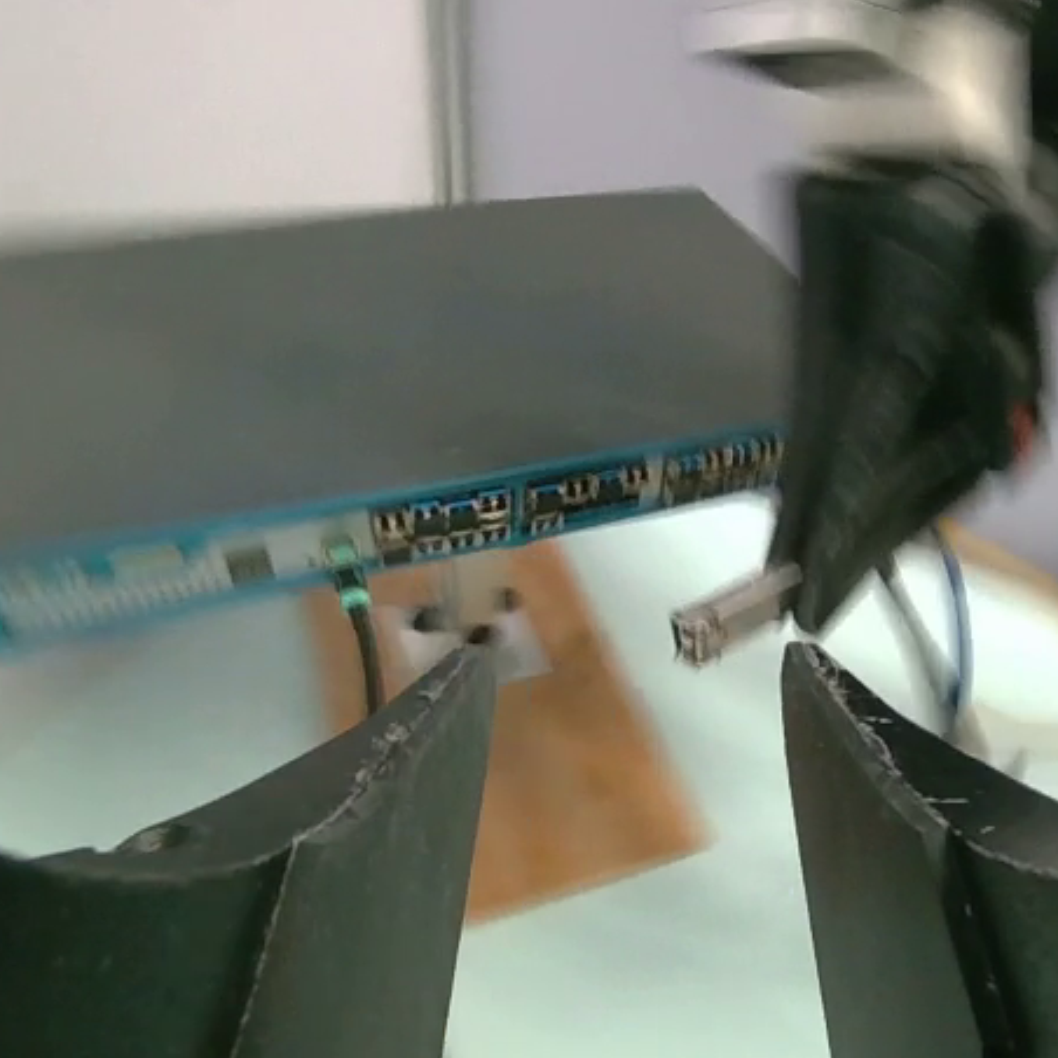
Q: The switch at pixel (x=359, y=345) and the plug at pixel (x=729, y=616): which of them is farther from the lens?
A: The switch
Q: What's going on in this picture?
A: Dark gripper jaws frame a view of a grey box with a blue-edged front full of ports, while another blurry black gripper at the right holds a small metal connector piece above a pale table.
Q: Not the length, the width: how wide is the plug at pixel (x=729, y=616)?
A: 1.6 cm
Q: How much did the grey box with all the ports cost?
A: The photo can't tell us that.
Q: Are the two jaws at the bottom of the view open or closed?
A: Open, with a gap between them.
